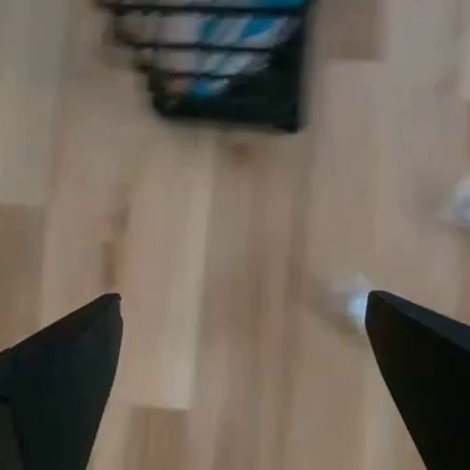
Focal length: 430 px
The caddy at (223, 65) sits 160 millimetres from the gripper's fingertips.
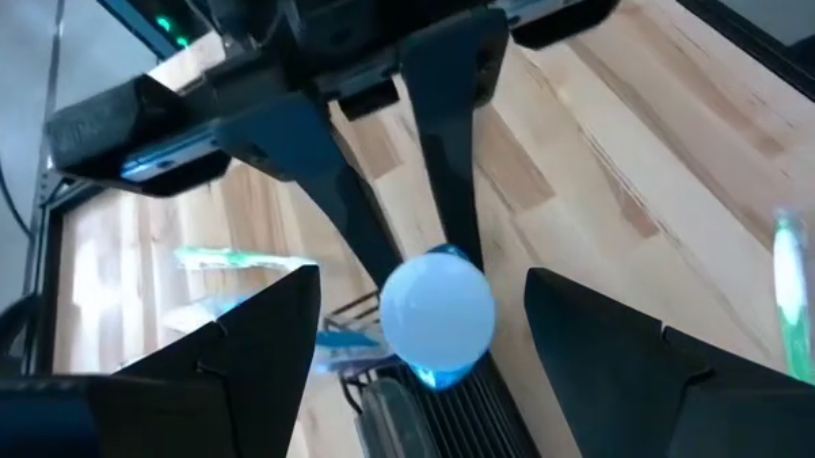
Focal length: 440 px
The bottle at (438, 312) sits 27 millimetres from the gripper's fingertips.
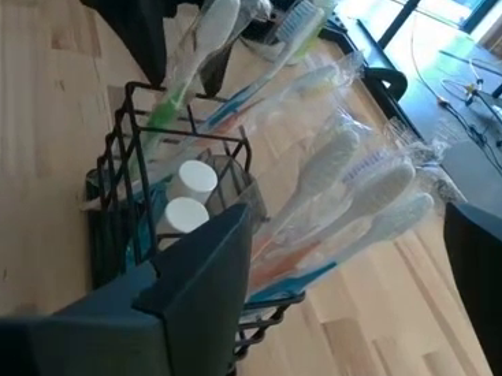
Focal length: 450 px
The green wrapped toothbrush at (185, 89) sits 152 millimetres from the gripper's fingertips.
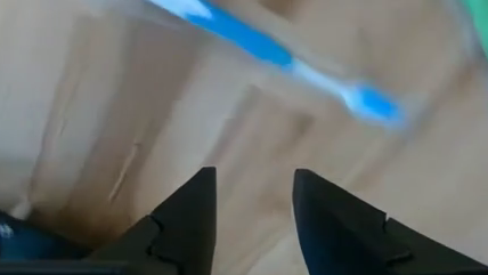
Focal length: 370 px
The blue wrapped toothbrush at (229, 26) sits 104 millimetres from the gripper's fingertips.
